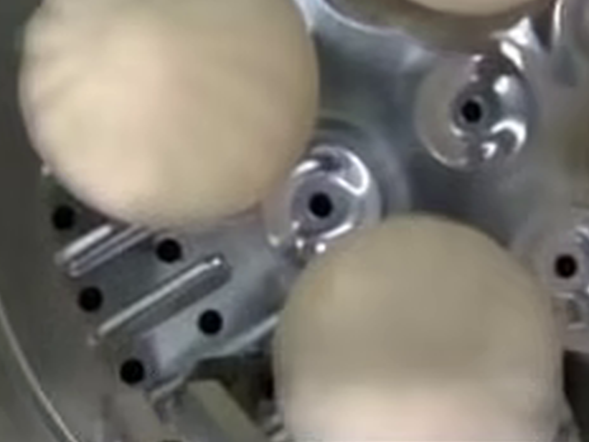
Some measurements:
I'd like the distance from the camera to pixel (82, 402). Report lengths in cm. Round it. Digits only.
23
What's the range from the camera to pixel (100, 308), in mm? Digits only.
237
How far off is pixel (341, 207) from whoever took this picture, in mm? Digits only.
236
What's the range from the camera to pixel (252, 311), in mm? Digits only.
235
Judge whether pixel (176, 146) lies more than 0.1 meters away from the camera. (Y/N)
Y
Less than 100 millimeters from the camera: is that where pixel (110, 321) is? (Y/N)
N
